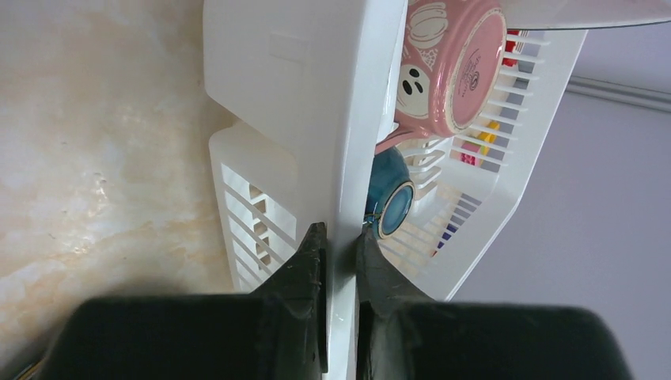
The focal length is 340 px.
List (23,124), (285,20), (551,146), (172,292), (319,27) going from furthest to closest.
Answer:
(551,146)
(172,292)
(23,124)
(285,20)
(319,27)

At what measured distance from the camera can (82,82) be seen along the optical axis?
16.8 cm

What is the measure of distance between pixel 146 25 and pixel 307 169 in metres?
0.128

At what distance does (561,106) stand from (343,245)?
849 mm

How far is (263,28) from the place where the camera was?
14.5 centimetres

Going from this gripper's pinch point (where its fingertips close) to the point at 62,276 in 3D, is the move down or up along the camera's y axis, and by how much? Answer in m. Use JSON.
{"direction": "down", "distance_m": 0.031}

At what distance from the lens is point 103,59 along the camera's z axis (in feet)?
0.559

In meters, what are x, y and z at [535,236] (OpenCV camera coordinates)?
(0.441, 0.105, 0.772)

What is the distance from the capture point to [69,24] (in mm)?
155

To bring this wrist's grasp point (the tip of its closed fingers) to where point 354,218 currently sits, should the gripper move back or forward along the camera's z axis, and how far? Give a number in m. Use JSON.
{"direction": "back", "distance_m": 0.022}

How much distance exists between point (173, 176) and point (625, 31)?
2.309 feet

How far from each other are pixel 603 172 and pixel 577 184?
0.052 metres

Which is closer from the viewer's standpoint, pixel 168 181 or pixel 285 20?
pixel 285 20

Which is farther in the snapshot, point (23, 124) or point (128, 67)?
point (128, 67)

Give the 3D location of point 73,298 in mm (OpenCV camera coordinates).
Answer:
(-163, 66, 206)

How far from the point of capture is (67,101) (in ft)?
0.544

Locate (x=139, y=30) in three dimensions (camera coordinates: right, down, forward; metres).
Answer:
(-0.106, -0.084, 0.177)

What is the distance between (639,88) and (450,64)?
0.754 meters

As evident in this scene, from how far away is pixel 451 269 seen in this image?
1.231ft

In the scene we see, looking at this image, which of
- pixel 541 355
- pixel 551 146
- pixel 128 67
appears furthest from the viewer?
pixel 551 146

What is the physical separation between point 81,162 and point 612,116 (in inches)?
36.01

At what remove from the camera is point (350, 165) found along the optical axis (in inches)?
4.56

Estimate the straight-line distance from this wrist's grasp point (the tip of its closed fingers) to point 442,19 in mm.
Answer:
128

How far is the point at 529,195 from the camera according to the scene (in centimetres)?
78.9

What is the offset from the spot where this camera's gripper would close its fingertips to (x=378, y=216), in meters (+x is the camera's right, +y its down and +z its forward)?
(0.034, 0.004, 0.159)

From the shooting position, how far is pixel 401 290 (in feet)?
0.269

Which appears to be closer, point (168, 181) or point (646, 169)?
point (168, 181)
